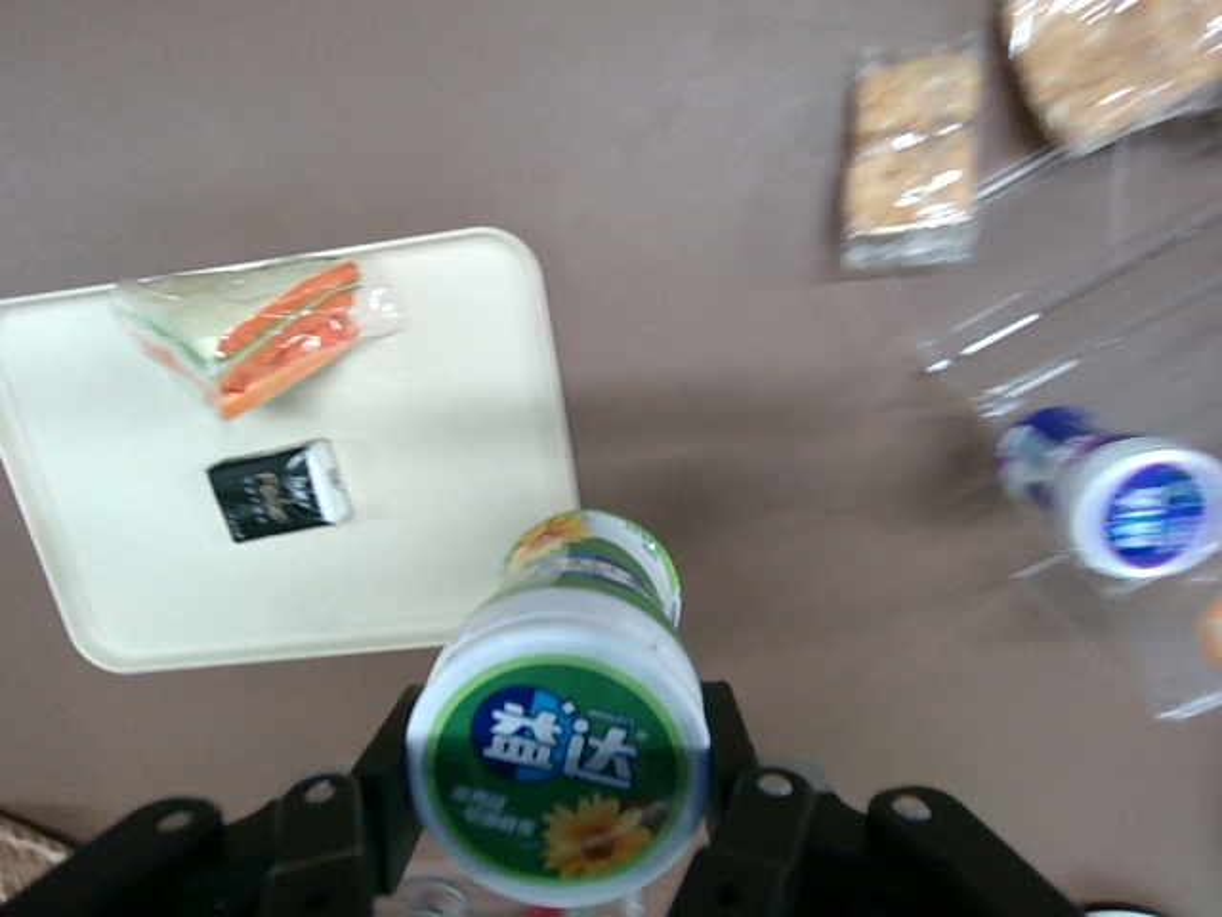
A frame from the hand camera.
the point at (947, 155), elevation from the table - 4.2 cm
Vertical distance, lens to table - 45.1 cm
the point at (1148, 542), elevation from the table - 17.2 cm
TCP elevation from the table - 31.8 cm
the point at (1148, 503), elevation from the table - 17.2 cm
